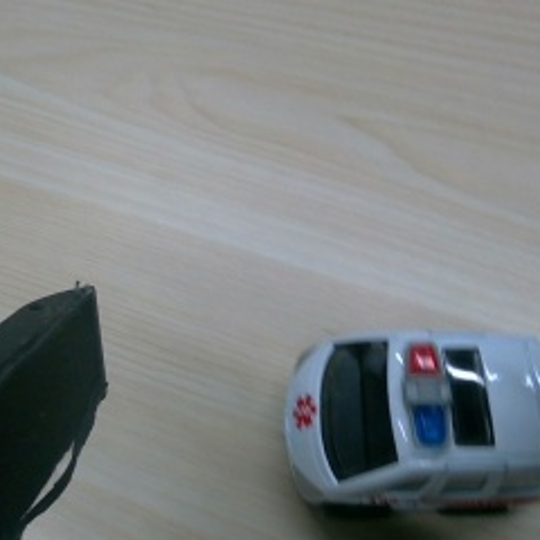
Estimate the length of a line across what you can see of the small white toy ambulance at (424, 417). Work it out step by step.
Real span: about 3.8 cm
Endpoints: (424, 331), (424, 509)
Apparent span = 509 - 331 = 178 px
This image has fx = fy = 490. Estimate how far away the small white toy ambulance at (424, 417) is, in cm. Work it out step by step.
Depth = focal length * real span / apparent span = 490 * 3.8 / 178 = 10.5 cm
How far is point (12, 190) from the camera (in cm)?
17.9
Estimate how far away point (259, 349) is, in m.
0.147
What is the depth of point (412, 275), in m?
0.159
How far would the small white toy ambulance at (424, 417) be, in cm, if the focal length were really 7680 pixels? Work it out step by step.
Depth = focal length * real span / apparent span = 7680 * 3.8 / 178 = 164.0 cm
